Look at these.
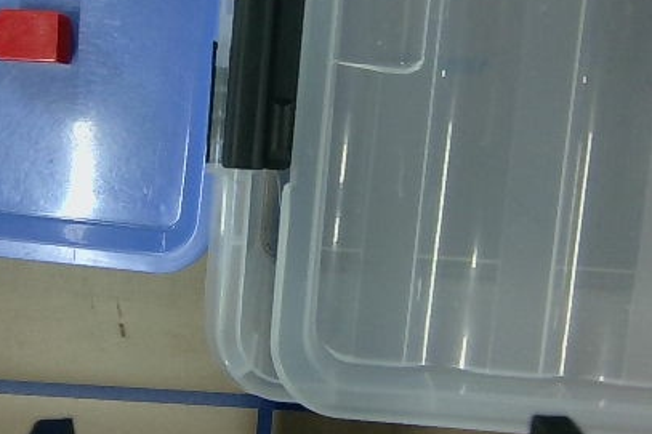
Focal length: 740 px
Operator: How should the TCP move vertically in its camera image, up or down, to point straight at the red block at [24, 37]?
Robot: up
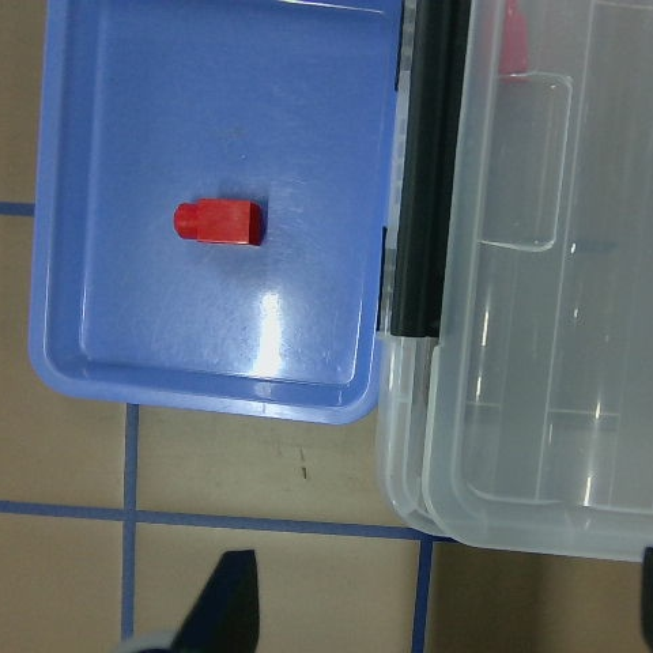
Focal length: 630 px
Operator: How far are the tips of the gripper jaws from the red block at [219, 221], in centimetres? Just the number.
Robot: 35.7
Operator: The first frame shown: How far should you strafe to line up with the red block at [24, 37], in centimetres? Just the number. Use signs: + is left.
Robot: +15.2
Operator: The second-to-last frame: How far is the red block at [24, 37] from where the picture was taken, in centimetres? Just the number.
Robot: 45.9
